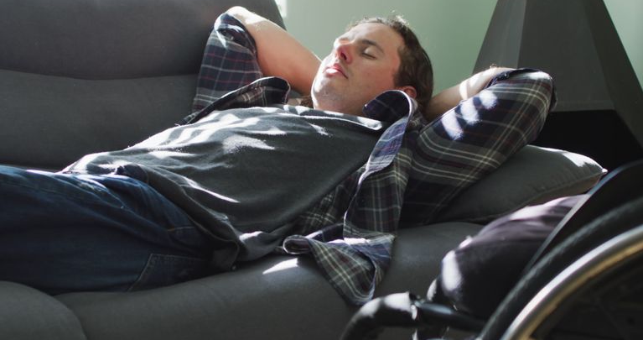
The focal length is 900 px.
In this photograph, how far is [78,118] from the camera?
5.90ft

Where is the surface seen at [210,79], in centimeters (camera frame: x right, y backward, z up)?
(-24, -195, 19)

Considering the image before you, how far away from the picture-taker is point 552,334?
0.68 m

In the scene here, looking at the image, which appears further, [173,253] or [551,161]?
[551,161]

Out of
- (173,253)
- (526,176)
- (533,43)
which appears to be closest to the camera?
(173,253)

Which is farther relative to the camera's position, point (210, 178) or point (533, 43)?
point (533, 43)

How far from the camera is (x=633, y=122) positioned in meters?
2.86

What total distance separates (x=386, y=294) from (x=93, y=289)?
413 mm

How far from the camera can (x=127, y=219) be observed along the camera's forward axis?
1261 mm

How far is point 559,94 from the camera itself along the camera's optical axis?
2813mm

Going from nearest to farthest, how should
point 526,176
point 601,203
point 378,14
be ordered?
point 601,203 → point 526,176 → point 378,14

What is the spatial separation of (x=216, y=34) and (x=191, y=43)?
0.08 metres

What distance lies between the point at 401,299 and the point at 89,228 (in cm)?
59

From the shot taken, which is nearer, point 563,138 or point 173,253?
point 173,253

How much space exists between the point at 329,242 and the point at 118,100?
66 centimetres

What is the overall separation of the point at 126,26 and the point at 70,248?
842mm

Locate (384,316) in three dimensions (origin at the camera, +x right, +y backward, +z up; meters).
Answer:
(0.06, -0.79, -0.13)

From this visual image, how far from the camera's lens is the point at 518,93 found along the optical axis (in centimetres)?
158

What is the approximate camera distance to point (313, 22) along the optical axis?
10.9 ft

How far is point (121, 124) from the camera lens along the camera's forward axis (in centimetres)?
185

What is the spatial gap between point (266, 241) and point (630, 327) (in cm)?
83

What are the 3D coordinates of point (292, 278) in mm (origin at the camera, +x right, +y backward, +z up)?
(-40, -1281, -152)

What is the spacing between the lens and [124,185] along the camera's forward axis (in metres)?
1.31
